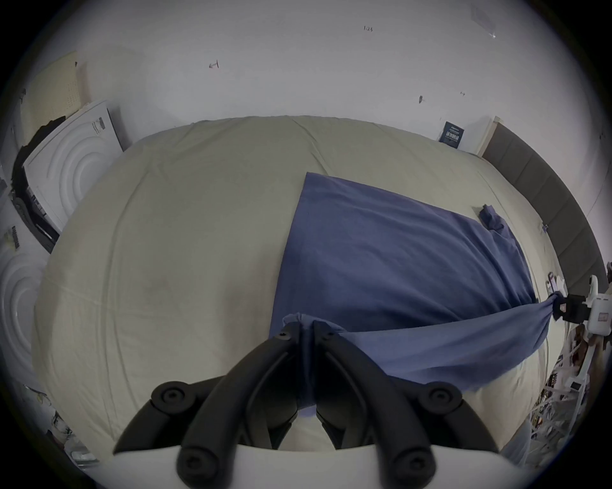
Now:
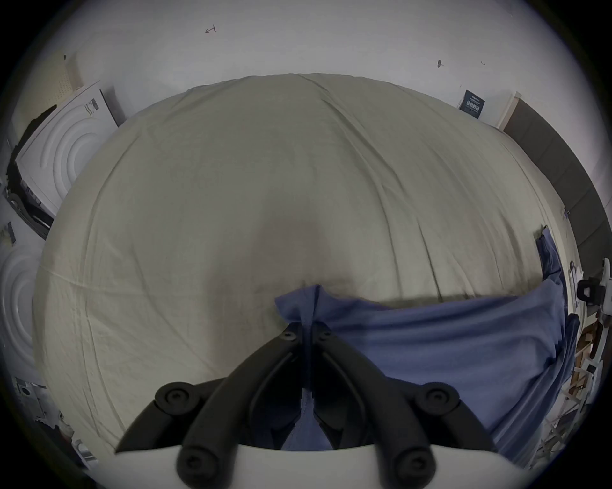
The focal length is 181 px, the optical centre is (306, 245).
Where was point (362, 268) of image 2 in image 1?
[338, 302]
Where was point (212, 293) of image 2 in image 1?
[238, 319]
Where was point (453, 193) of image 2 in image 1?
[414, 238]
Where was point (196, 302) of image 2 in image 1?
[226, 326]
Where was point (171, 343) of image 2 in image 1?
[206, 355]
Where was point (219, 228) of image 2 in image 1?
[239, 273]
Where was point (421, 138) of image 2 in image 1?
[394, 189]
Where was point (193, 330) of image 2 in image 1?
[224, 345]
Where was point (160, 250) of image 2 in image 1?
[191, 287]
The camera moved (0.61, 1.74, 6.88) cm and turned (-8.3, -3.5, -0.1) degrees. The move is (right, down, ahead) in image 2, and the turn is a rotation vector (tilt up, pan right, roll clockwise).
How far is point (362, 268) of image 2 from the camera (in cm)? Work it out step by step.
Same point in image 1: (338, 302)
Lens distortion: small
Without the rotation = (338, 302) rotated by (8.3, 3.5, 0.1) degrees = (348, 275)
Disparity in x = 348 - 362 = -14 px
Pixels from centre = 348 - 306 = 42 px
Depth = (focal length * move right - pixels from centre * move ahead) / disparity = (181 * 0.61 - 42 * 6.88) / (-14) = (110.41 - 288.96) / (-14) = -178.55 / (-14) = 12.8 cm
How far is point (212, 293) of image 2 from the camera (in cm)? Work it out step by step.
Same point in image 1: (238, 319)
Lens distortion: too large to triangulate
Depth by eye ≈ 11.6 cm
